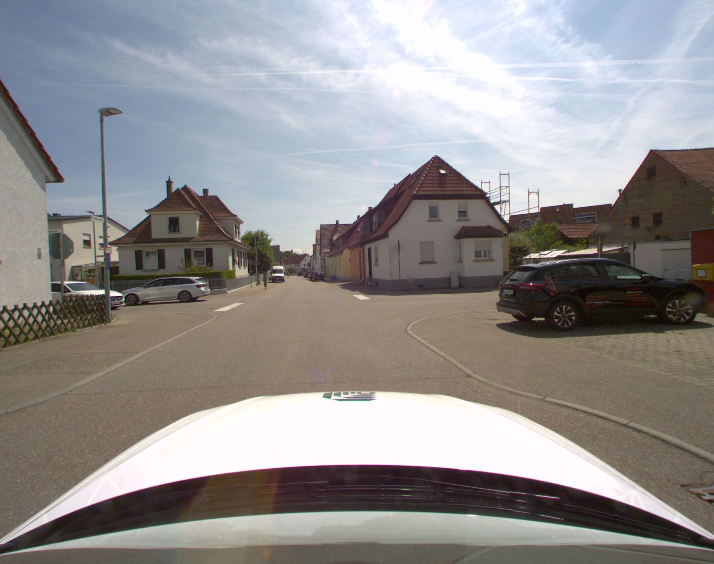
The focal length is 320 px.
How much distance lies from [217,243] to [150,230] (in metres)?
5.67

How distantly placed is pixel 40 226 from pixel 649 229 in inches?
1520

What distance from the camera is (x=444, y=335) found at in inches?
299

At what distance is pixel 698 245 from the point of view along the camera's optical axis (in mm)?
9660

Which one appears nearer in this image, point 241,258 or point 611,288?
point 611,288

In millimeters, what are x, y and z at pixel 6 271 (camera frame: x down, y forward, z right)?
(-279, 8073, -9179)

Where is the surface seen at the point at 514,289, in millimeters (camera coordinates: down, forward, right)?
(177, 8151, 3864)

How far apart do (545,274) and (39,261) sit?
546 inches

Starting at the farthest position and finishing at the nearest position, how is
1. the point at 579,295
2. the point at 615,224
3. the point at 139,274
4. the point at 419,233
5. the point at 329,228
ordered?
the point at 329,228 → the point at 615,224 → the point at 139,274 → the point at 419,233 → the point at 579,295

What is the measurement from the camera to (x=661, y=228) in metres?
26.8

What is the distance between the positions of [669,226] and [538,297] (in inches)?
1089

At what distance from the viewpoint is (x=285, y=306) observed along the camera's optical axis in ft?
46.1

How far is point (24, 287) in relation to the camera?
8612 millimetres

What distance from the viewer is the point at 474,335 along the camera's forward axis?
745 centimetres

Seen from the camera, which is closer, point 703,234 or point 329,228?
point 703,234

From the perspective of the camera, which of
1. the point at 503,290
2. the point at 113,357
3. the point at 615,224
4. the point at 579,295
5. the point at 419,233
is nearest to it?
the point at 113,357

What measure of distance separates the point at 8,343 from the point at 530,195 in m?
25.1

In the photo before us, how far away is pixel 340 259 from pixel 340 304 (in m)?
29.8

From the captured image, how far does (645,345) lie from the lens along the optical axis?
6086mm

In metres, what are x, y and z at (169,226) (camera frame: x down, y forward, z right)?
(-4.71, 26.99, -16.22)

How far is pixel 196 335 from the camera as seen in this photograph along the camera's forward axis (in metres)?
7.85

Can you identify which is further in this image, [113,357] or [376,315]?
[376,315]

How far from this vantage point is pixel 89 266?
93.8 ft
